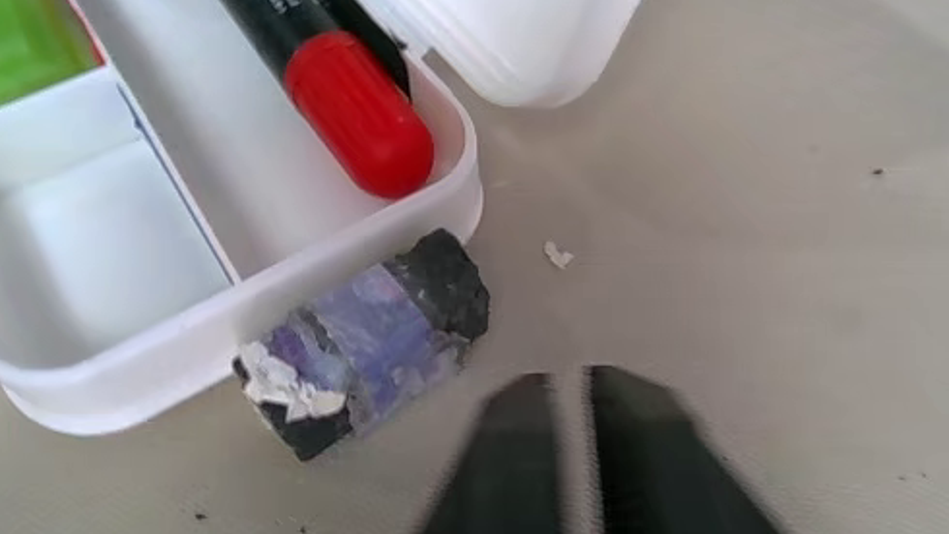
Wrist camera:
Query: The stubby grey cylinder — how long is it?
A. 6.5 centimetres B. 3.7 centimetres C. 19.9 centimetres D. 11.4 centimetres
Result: B. 3.7 centimetres
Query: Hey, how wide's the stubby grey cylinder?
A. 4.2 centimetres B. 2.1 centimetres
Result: B. 2.1 centimetres
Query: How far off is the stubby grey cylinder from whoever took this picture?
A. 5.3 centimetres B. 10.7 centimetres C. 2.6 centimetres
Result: B. 10.7 centimetres
